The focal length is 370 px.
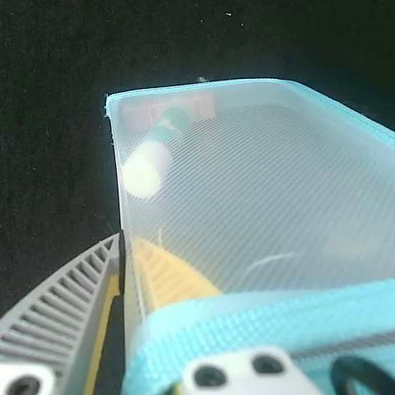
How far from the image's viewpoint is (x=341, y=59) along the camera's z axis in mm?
254

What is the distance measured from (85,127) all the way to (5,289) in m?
0.125

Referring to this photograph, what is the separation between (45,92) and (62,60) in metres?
0.023

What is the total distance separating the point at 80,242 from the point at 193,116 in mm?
114

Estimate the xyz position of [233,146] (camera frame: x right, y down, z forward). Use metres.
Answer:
(0.022, -0.032, 0.233)

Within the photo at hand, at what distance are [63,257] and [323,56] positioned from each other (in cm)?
21.8

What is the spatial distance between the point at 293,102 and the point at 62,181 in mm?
159

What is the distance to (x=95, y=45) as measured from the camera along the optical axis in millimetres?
231

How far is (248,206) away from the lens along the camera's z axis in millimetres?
204

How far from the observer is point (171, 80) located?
242 millimetres

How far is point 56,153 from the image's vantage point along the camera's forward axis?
239mm

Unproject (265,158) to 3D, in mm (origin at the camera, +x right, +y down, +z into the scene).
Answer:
(40, -23, 226)

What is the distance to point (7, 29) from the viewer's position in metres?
0.221

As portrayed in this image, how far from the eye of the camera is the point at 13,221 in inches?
9.55

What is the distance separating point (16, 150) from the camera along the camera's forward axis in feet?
0.773

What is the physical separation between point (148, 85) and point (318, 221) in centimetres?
13.3

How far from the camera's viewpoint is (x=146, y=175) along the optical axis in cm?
21.5

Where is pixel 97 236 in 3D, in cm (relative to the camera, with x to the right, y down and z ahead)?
(-6.8, 2.7, 24.9)
